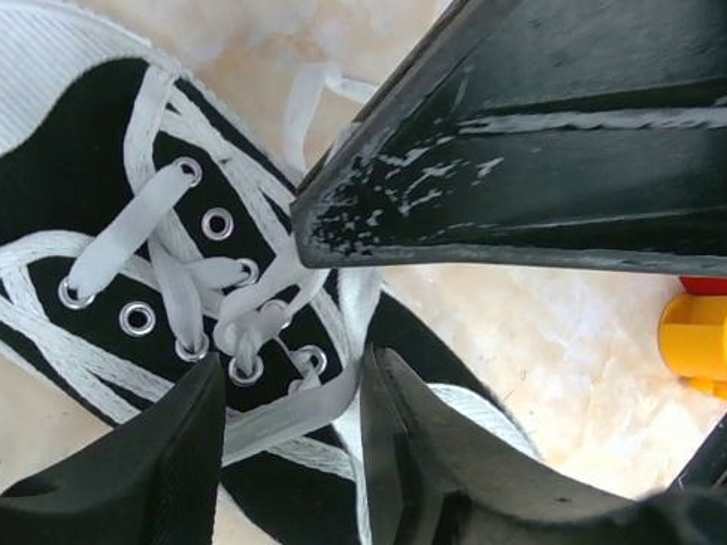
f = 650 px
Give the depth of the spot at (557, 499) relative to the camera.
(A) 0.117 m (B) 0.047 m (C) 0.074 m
(C) 0.074 m
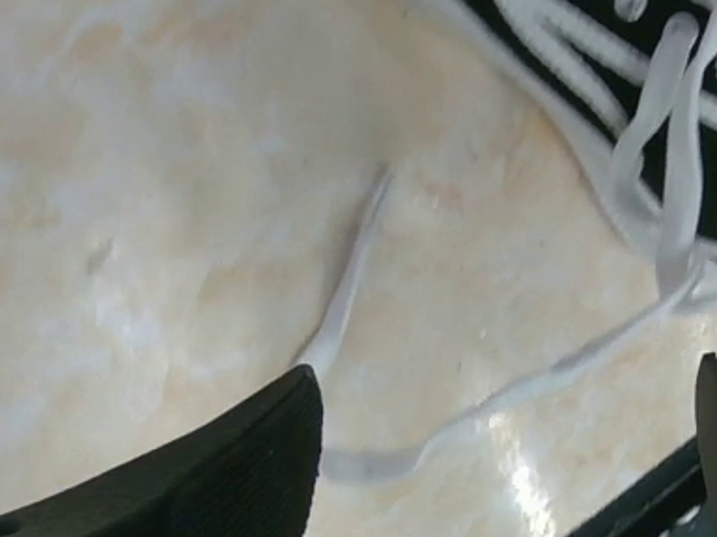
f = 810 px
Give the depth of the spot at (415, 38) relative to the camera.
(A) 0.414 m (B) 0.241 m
(B) 0.241 m
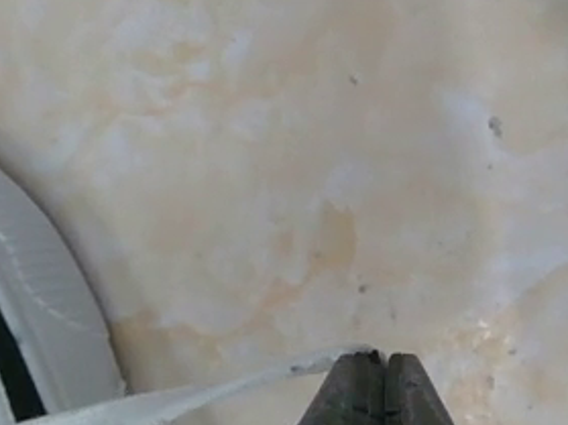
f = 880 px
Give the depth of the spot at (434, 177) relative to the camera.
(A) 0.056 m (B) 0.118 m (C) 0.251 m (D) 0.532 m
(C) 0.251 m
